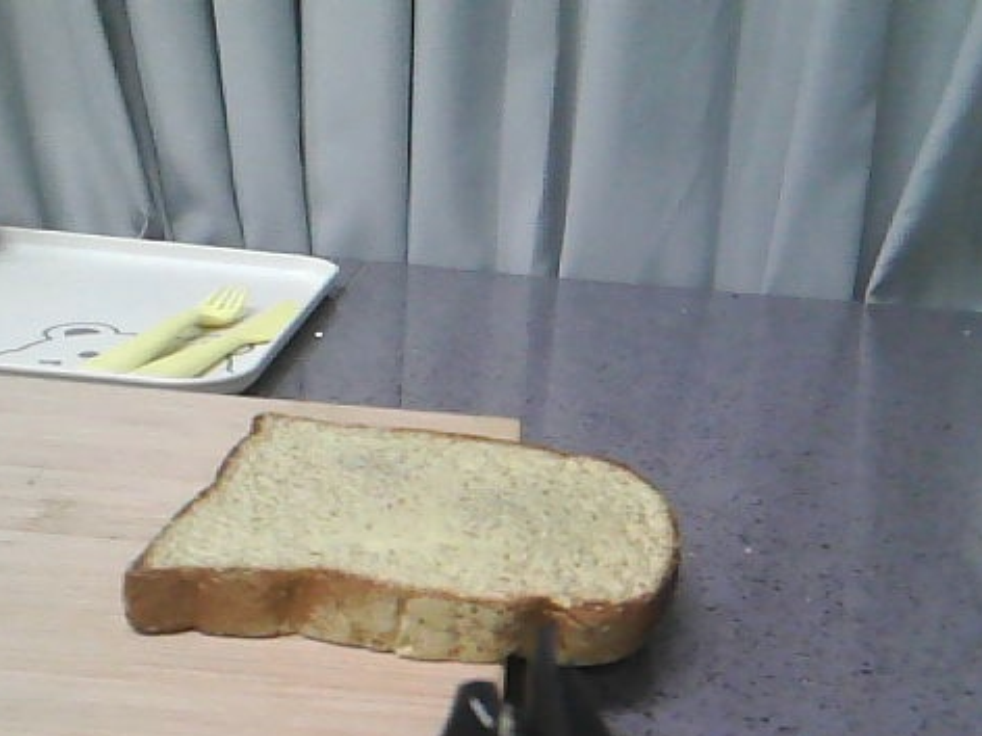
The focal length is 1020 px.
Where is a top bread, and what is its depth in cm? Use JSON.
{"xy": [410, 541], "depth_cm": 28.2}
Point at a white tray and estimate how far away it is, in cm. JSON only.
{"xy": [21, 300], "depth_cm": 57.0}
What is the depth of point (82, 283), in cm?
60.9
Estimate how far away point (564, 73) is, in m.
0.704
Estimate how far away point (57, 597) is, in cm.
27.5
